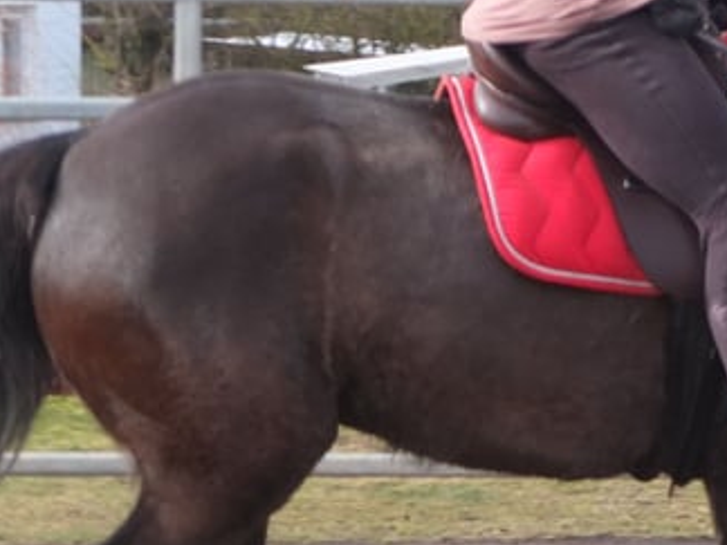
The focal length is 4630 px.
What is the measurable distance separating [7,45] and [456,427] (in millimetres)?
8941

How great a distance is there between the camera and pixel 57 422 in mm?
22979

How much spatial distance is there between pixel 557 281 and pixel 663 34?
1.89ft

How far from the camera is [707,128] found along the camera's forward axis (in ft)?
32.1

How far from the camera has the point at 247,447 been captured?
32.2 feet

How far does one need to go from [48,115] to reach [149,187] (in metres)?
4.07

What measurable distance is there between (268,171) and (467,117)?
52 centimetres

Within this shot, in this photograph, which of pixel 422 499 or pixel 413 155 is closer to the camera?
pixel 413 155

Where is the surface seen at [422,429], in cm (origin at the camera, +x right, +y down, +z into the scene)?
(13, 35, 1020)

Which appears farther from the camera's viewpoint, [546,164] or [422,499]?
[422,499]

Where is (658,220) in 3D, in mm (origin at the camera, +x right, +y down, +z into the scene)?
(637, -112, 9988)

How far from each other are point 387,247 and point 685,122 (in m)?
0.70

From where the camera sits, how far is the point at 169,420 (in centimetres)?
981

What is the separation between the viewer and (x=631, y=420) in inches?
401

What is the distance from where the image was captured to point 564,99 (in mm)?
10117

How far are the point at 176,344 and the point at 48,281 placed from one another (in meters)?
0.34

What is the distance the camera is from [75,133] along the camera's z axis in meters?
10.3

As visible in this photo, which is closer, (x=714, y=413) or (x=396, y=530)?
(x=714, y=413)

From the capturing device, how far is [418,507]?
19.8 metres

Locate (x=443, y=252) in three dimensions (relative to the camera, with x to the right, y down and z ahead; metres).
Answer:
(0.17, -0.04, 9.95)

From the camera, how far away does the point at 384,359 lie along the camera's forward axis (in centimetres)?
1003
